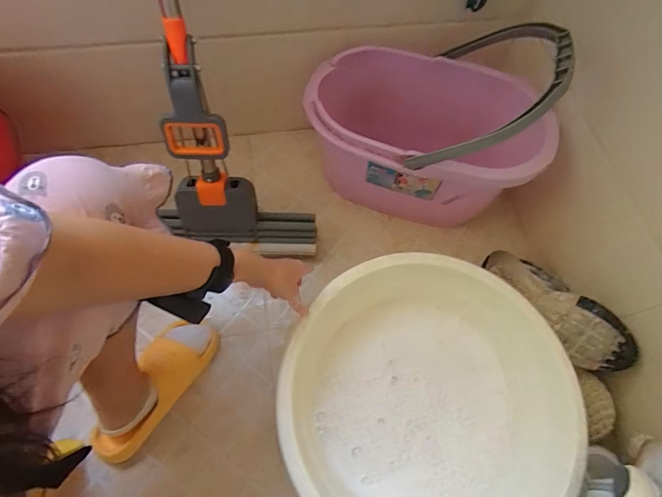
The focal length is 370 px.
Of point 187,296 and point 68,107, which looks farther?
point 68,107

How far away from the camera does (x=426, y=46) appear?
2.539 feet

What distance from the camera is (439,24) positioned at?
2.375ft

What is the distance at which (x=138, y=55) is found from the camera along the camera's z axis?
2.117ft

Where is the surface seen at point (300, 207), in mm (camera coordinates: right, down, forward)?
(-67, -91, 833)

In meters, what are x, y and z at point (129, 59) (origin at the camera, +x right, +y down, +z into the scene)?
(-0.352, -0.330, 0.655)

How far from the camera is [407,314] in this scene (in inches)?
26.44

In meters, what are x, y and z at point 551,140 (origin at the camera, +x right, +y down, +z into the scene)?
(0.380, -0.186, 0.636)

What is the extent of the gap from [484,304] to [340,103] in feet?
1.634

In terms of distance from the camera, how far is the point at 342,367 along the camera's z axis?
0.658 m

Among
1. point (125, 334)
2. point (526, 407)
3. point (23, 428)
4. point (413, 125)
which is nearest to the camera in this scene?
point (23, 428)

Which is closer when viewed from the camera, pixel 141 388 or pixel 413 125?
pixel 141 388

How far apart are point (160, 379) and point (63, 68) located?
57.9 centimetres

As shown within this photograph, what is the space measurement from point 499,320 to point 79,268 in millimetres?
595

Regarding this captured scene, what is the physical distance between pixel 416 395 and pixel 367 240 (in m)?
0.333

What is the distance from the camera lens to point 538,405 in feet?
1.903

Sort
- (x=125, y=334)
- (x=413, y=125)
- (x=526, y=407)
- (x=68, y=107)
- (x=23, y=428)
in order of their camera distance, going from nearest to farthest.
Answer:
1. (x=23, y=428)
2. (x=125, y=334)
3. (x=526, y=407)
4. (x=68, y=107)
5. (x=413, y=125)

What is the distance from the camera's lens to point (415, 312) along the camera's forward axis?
0.669 m

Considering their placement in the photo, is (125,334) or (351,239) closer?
(125,334)

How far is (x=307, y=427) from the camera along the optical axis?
2.009 ft

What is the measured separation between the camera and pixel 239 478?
0.634m

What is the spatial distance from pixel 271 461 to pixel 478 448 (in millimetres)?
349

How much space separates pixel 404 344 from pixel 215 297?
37.3 cm
